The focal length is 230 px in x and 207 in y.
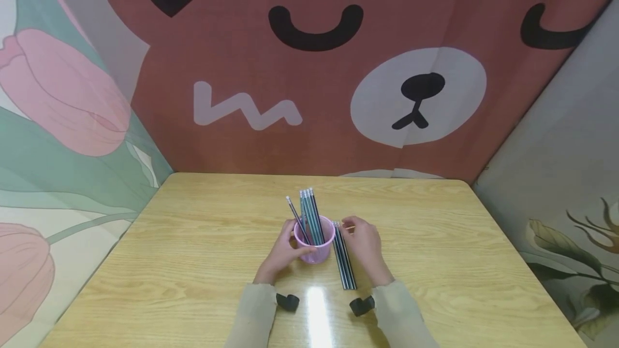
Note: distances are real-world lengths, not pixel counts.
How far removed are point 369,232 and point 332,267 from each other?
154 mm

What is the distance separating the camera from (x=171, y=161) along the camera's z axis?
2.540ft

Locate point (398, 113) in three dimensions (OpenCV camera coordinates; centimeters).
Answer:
(24.0, -17.8, 59.8)

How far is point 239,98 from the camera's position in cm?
58.3

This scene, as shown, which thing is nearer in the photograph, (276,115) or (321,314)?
(321,314)

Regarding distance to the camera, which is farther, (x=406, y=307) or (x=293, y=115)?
(x=293, y=115)

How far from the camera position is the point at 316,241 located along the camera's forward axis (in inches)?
21.02

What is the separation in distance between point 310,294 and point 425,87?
0.583 m

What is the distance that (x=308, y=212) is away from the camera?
0.523 meters

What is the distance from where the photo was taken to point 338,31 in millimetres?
467

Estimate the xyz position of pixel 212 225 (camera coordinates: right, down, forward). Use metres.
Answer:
(-0.255, 0.153, 0.615)

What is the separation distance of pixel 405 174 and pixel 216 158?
2.051 feet

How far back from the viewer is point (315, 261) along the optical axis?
1.785ft

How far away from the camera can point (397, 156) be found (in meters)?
0.703

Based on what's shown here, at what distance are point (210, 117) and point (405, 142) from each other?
550 millimetres

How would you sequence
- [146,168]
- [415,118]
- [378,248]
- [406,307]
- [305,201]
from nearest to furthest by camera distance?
[406,307], [378,248], [305,201], [415,118], [146,168]

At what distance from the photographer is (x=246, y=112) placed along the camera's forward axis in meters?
0.606

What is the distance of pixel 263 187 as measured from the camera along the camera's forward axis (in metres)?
0.735

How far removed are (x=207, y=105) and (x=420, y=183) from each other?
0.696 m

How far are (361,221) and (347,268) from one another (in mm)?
135

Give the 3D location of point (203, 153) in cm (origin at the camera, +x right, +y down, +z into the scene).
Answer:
(-33.4, -7.4, 73.5)

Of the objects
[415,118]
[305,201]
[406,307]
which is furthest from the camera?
[415,118]
